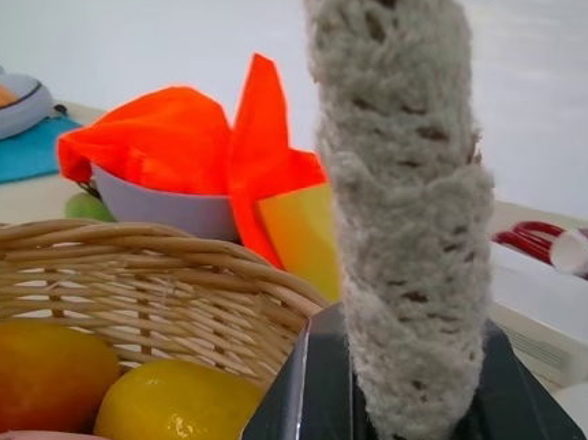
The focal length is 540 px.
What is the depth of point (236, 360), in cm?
20.9
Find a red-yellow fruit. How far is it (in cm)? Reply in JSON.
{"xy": [15, 373], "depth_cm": 19.1}
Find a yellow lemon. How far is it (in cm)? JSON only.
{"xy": [172, 420], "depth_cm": 18.0}
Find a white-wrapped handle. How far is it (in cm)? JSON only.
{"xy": [403, 243], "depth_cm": 5.6}
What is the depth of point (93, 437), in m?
0.154
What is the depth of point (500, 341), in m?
0.072
